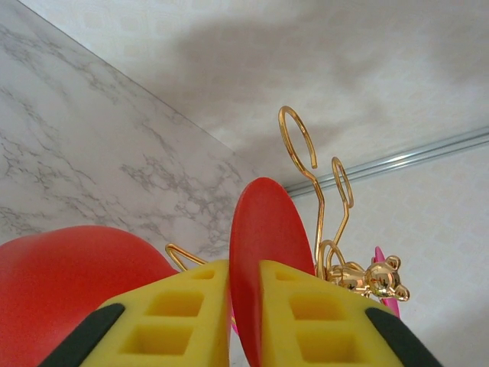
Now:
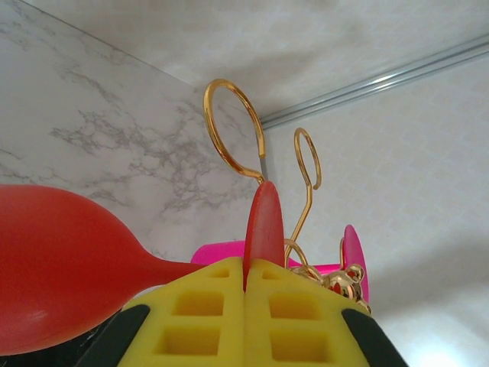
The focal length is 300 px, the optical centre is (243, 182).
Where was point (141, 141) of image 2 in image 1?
[187, 188]
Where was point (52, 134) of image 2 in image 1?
[121, 169]
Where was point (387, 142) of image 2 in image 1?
[410, 214]
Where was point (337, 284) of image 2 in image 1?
[378, 272]
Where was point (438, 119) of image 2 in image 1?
[459, 195]
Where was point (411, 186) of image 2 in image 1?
[437, 258]
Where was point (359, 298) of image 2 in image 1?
[397, 284]
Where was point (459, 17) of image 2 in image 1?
[468, 107]
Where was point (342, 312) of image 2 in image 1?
on the gripper
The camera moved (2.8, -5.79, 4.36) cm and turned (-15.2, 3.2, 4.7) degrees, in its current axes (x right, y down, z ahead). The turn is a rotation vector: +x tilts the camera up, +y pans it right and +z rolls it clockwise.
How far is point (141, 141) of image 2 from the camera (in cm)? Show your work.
Same point in image 1: (187, 188)
Lens distortion: small
With the camera's turn undone = (187, 188) rotated by (15.2, -3.2, -4.7) degrees = (165, 112)
Shift in y = 112 − 141 = -29 px
Pixels from centre = 112 − 182 = -70 px
Depth = (focal length × move down − pixels from centre × move ahead) ÷ shift = (300 × (-5.79) − (-70) × 4.36) ÷ (-29) = (-1737 − (-305.2)) ÷ (-29) = -1431.8 ÷ (-29) = 49.4 cm
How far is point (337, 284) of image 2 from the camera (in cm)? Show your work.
Same point in image 1: (378, 272)
Lens distortion: small
With the camera's turn undone = (378, 272) rotated by (15.2, -3.2, -4.7) degrees = (357, 179)
Shift in y = 179 − 284 = -105 px
Pixels from centre = 179 − 182 = -3 px
Depth = (focal length × move down − pixels from centre × move ahead) ÷ shift = (300 × (-5.79) − (-3) × 4.36) ÷ (-105) = (-1737 − (-13.08)) ÷ (-105) = -1723.92 ÷ (-105) = 16.4 cm
